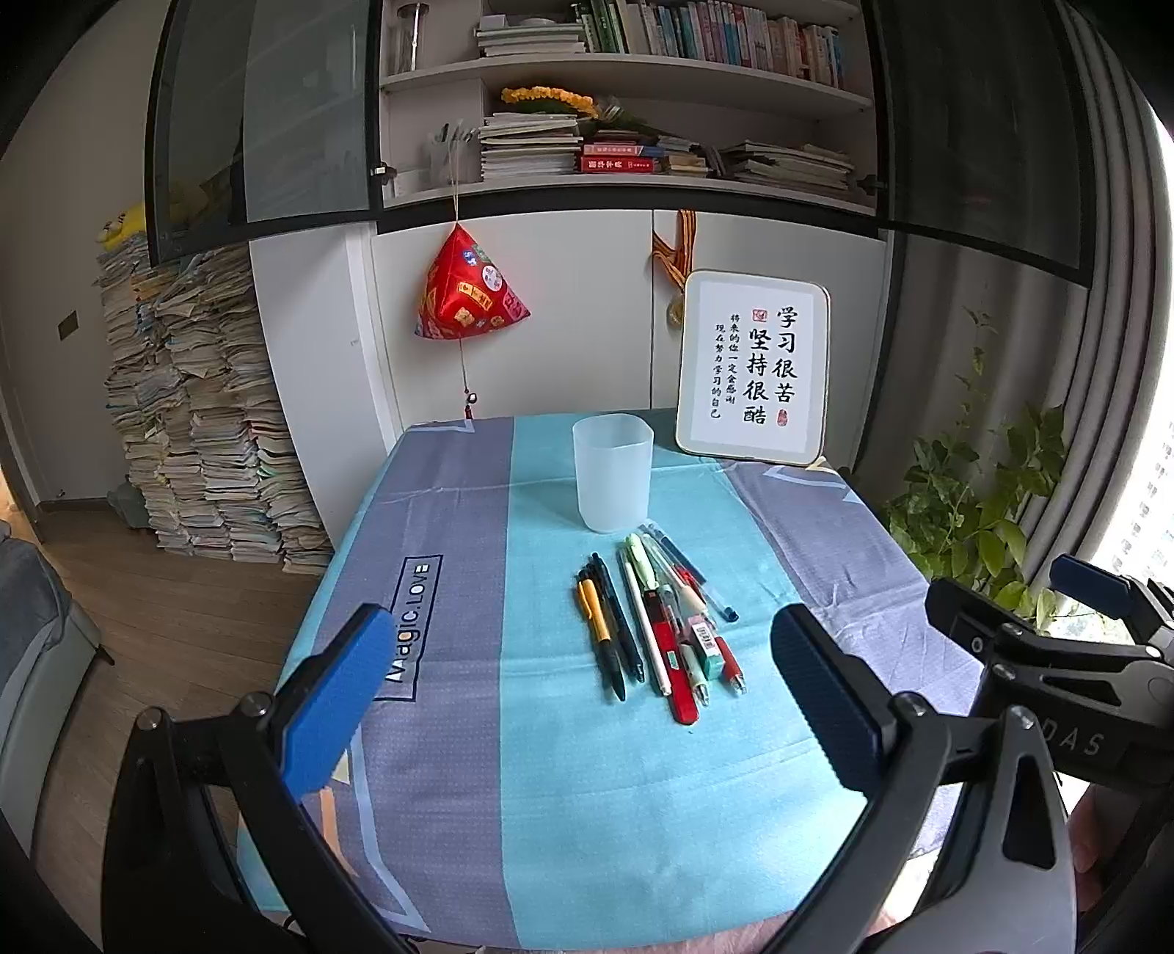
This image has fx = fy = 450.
<question>gripper aperture needed for the frosted plastic cup? Report lengths in mm. Just the number.</question>
<answer>68</answer>
<question>what length is the frosted plastic cup
Report lengths in mm. Just the number.</question>
<answer>115</answer>
<question>What's the camera's distance to the red pouch? Report lengths in mm. Just the number.</question>
<answer>636</answer>
